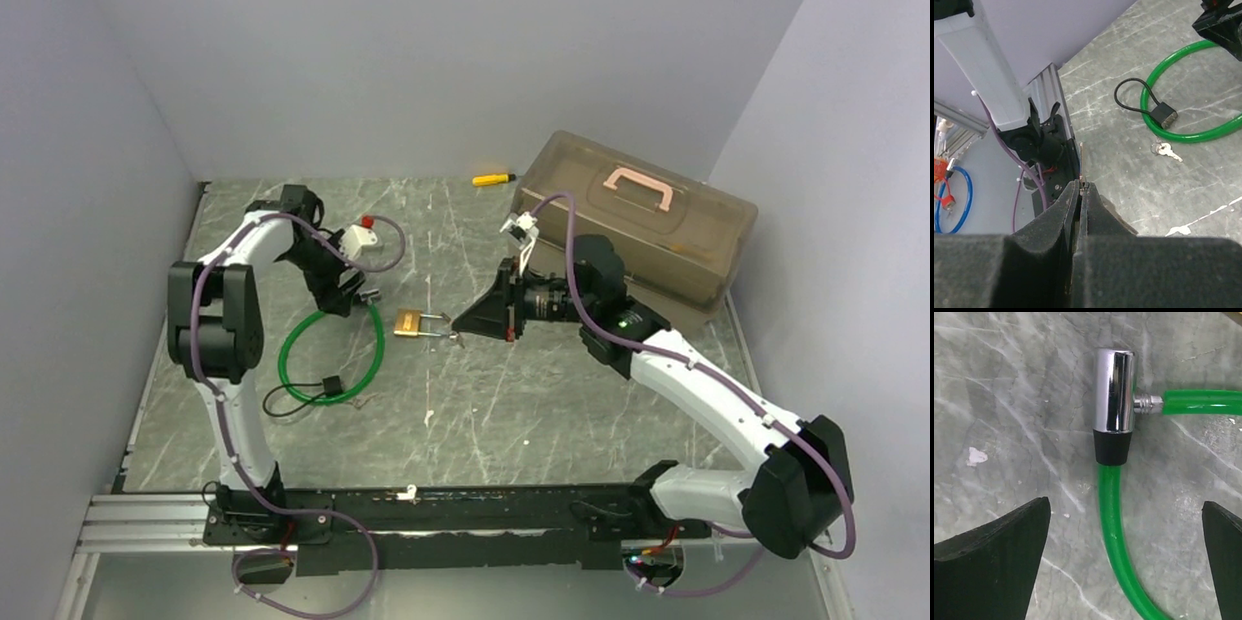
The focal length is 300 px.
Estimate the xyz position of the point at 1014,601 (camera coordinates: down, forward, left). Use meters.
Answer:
(0.050, 0.112, 0.026)

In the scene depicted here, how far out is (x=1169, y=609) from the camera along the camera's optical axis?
0.693 feet

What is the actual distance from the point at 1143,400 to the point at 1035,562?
0.092 metres

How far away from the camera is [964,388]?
16.7 centimetres

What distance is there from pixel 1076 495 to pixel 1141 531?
0.161 ft

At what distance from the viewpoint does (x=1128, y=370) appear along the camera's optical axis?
13.9cm

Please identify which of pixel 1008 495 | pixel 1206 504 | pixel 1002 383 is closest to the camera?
pixel 1206 504

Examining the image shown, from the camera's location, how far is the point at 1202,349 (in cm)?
15.0

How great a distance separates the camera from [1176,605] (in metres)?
0.210

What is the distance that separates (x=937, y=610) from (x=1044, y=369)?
0.121 metres

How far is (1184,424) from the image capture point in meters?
0.164

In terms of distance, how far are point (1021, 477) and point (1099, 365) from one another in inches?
3.19

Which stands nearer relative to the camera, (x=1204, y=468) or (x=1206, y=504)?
(x=1206, y=504)

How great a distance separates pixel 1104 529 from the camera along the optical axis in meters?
0.188

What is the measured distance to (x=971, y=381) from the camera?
165mm

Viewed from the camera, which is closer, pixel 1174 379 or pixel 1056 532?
pixel 1174 379

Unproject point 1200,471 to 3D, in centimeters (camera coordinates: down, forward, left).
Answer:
(0.3, 17.3, -6.9)

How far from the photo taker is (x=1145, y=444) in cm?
17.0

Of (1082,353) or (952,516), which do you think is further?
(952,516)

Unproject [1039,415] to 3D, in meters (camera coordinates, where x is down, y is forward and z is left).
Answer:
(-0.028, 0.169, 0.026)

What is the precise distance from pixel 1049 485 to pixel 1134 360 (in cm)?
8.7

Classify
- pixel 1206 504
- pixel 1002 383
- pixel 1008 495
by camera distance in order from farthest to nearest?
1. pixel 1008 495
2. pixel 1002 383
3. pixel 1206 504

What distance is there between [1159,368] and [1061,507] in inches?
3.95
